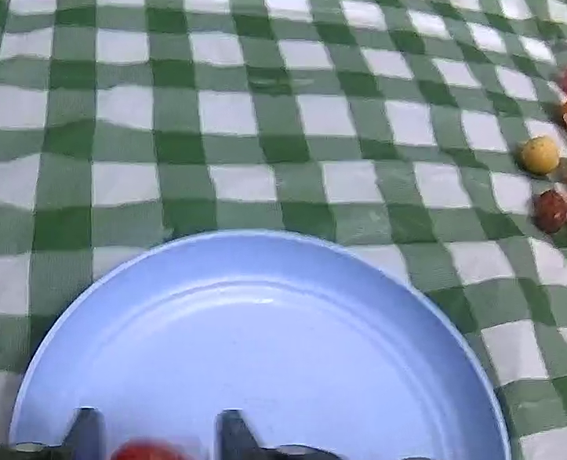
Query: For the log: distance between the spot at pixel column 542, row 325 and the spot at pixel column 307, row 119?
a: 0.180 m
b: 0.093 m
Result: a
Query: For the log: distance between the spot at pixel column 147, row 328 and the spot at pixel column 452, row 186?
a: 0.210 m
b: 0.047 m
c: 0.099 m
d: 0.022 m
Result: a
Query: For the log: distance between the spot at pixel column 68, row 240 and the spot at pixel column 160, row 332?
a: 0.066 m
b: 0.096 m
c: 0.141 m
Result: a
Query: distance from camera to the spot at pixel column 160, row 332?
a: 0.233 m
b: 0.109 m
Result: a
